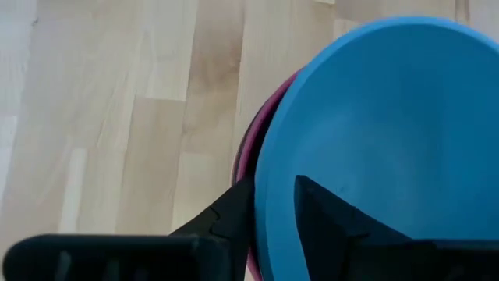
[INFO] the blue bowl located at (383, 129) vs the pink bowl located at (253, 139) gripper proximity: the pink bowl
